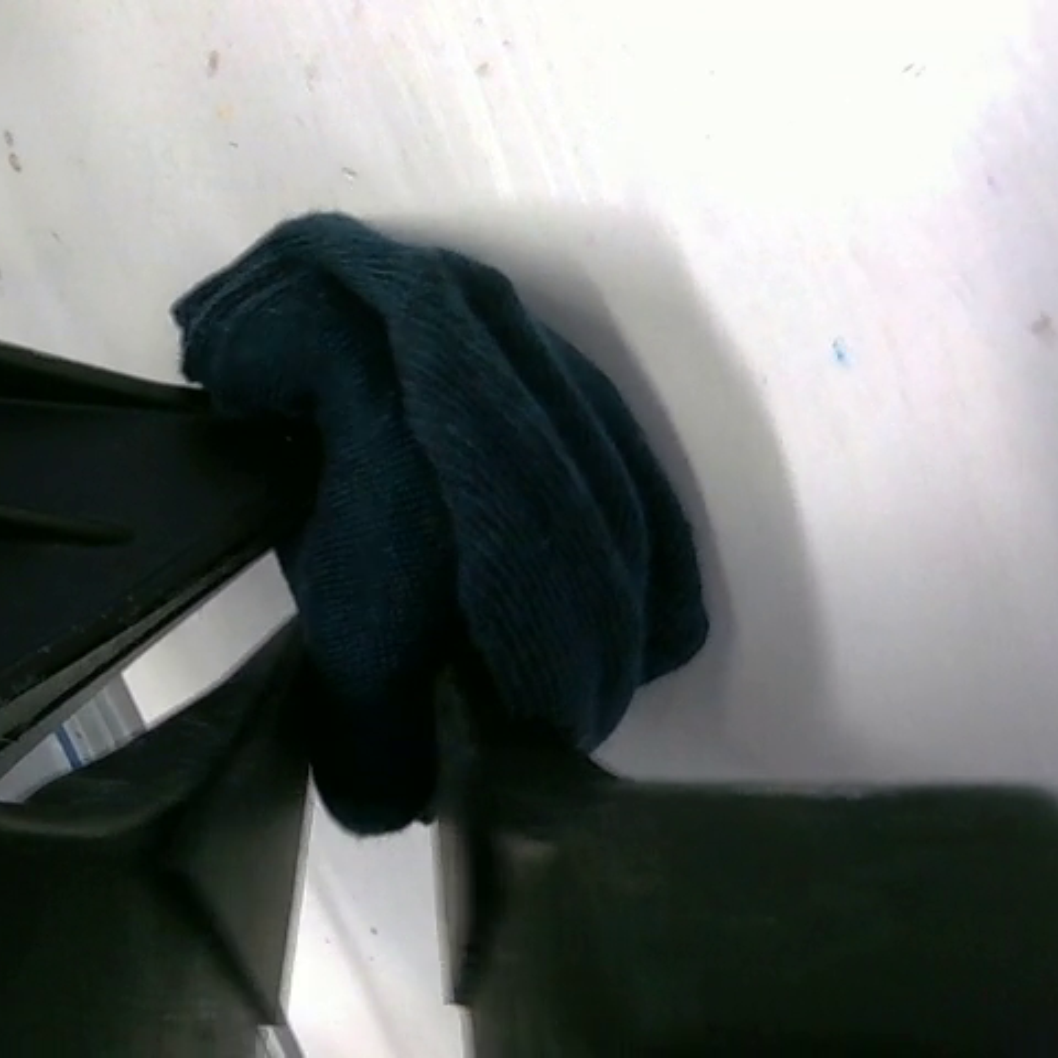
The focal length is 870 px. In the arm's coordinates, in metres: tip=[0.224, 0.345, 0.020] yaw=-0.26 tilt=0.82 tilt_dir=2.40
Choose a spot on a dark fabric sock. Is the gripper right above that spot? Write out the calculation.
Dark fabric sock: at (499, 505)
Where the gripper would land: (415, 607)
Gap right in the picture ≈ 0.034 m
Gap up in the picture ≈ 0.042 m
Picture right, in the arm's axes = (cos(yaw), sin(yaw)) = (cos(-0.26), sin(-0.26)) = (0.966, -0.257)
Picture up, in the arm's axes = (-sin(yaw), cos(yaw)) = (0.257, 0.966)
Move = gap right × picture right + gap up × picture up = 0.034 × (0.966, -0.257) + 0.042 × (0.257, 0.966) = (0.044, 0.032) m
New position = tip + move = (0.224, 0.345) + (0.044, 0.032) = (0.268, 0.377) m
Length of the move = √(0.044² + 0.032²) = 0.054 m
Lined up (within 0.02 m)? 0.054 ≥ 0.02, so no
